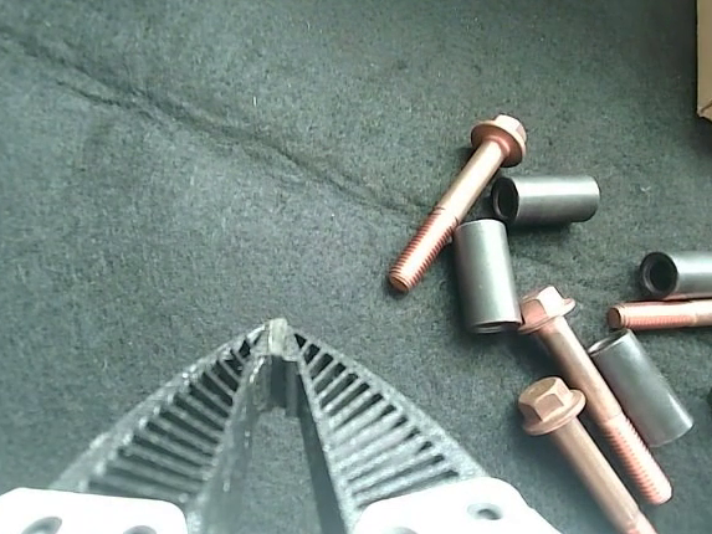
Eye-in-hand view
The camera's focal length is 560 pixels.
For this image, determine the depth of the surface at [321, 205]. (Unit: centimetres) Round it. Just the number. 17
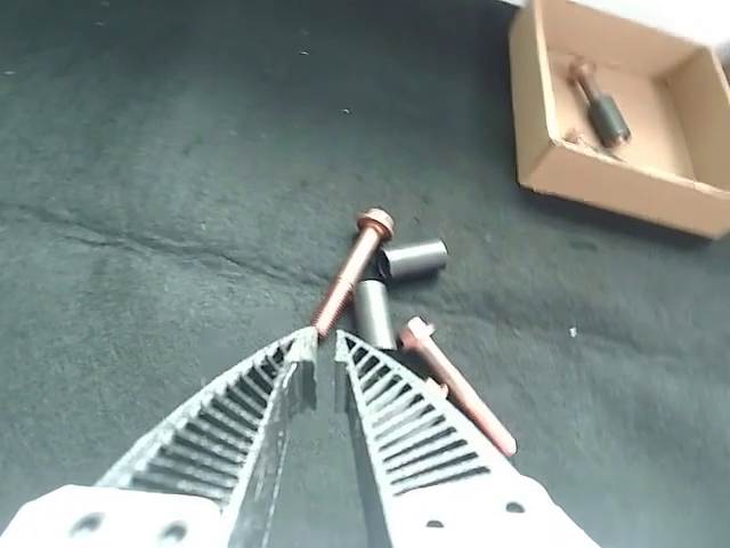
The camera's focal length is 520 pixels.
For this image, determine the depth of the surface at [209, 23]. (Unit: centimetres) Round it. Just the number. 31
